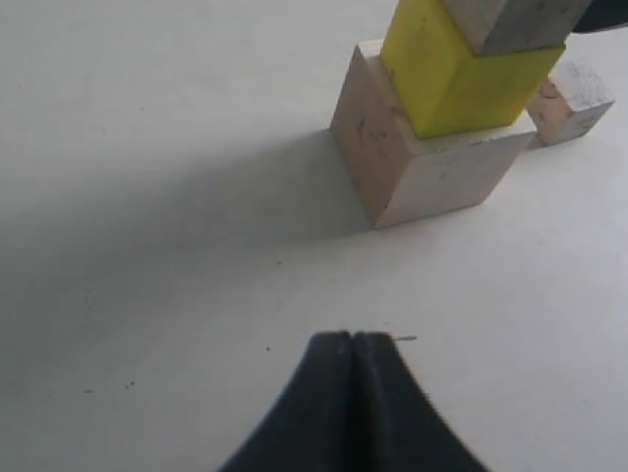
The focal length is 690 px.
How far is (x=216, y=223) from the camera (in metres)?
0.402

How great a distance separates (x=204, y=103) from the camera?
0.441 meters

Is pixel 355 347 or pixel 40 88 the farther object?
pixel 40 88

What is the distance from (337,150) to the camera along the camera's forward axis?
1.451ft

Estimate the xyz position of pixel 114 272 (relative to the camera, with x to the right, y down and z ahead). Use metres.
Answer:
(-0.106, 0.019, 0.378)

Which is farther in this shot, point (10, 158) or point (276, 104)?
point (276, 104)

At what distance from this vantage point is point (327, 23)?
0.495 metres

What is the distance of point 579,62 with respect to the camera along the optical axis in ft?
1.522

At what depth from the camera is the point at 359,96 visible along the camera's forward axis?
39.4cm

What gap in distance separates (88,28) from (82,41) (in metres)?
0.011

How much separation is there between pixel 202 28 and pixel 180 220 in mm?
150

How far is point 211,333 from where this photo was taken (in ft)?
1.218

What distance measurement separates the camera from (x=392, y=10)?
1.684ft

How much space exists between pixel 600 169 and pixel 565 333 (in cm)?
13.3

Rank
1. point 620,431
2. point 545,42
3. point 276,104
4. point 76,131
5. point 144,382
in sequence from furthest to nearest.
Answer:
point 276,104 → point 76,131 → point 620,431 → point 144,382 → point 545,42

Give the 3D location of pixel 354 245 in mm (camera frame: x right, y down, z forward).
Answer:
(24, 6, 410)

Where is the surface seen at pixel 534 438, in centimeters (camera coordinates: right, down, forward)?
(11.8, 10.8, 37.4)

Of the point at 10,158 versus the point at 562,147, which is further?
the point at 562,147

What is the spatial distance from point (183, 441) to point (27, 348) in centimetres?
8.9

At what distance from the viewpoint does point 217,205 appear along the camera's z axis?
40.8 cm

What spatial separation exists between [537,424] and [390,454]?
32.8 centimetres

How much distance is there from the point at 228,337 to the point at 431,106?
0.160 meters

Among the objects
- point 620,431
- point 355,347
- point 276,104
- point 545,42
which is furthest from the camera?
point 276,104
